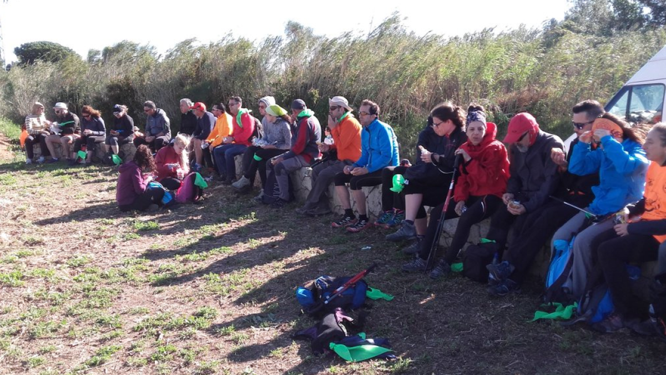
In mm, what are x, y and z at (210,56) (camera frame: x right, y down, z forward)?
(-3205, -3416, 15500)

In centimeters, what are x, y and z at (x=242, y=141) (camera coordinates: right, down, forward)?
(-165, -83, 1077)

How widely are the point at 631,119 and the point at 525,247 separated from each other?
361 centimetres

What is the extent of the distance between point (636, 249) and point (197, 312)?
3.45 m

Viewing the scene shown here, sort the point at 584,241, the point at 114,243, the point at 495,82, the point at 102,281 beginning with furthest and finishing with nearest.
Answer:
the point at 495,82, the point at 114,243, the point at 102,281, the point at 584,241

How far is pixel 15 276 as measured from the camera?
20.3 ft

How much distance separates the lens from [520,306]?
4.59m

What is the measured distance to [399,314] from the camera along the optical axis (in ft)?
15.4

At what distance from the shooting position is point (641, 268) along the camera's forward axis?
4141 millimetres

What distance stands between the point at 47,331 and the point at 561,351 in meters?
3.94

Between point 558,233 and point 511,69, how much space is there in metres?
7.17

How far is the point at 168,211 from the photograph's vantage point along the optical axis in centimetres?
909

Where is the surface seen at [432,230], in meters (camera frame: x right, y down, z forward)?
(0.92, 0.40, 5.52)

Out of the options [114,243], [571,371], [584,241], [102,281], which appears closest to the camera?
[571,371]

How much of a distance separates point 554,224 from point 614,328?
100 centimetres

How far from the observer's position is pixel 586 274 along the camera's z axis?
14.0 feet

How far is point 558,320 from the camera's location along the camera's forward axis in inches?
167

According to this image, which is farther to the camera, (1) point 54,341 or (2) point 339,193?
(2) point 339,193

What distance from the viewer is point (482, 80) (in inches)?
429

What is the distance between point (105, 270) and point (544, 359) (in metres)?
4.61

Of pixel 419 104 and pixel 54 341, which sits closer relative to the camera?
pixel 54 341

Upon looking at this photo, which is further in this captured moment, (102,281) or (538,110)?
(538,110)

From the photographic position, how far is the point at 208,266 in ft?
20.9
